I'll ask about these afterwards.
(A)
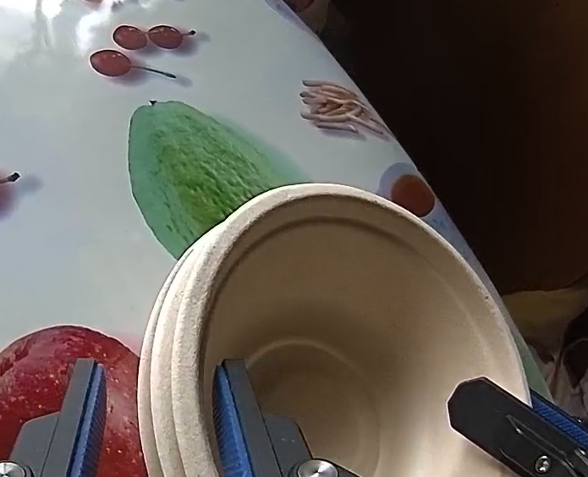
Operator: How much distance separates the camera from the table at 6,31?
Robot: The depth of the table at 6,31 is 0.193 meters.
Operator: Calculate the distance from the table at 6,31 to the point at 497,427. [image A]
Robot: A straight line from the table at 6,31 to the point at 497,427 would be 0.248 meters long.
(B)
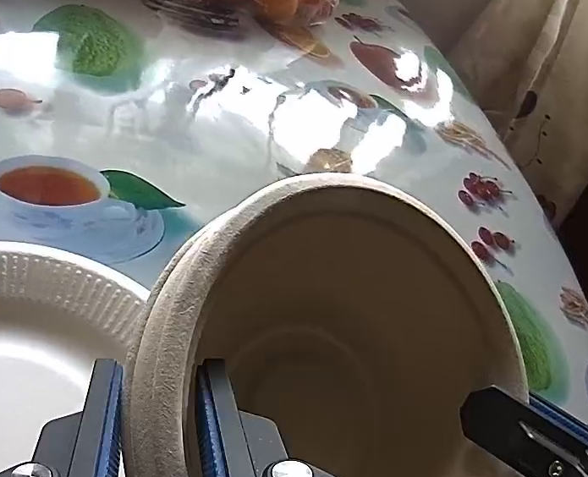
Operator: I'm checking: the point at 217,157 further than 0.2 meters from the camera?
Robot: yes
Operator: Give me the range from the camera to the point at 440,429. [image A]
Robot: The depth of the point at 440,429 is 0.169 meters.
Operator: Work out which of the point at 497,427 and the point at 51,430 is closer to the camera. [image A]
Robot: Measured from the camera, the closer of the point at 497,427 and the point at 51,430 is the point at 51,430.
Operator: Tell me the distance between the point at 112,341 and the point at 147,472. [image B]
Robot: The actual distance between the point at 112,341 and the point at 147,472 is close to 0.098 meters.
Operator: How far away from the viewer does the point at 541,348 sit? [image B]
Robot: The distance between the lens and the point at 541,348 is 0.370 meters.
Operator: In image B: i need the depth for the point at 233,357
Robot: The range from the camera to the point at 233,357 is 0.155 meters.
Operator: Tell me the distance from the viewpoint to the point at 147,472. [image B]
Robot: The point at 147,472 lies at roughly 0.090 meters from the camera.
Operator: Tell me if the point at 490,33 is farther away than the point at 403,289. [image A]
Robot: yes
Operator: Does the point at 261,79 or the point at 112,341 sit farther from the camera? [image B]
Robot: When the point at 261,79 and the point at 112,341 are compared by camera distance, the farther is the point at 261,79.
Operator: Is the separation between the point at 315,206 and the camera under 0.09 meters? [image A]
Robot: no
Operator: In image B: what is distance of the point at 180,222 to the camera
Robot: The point at 180,222 sits 0.261 meters from the camera.
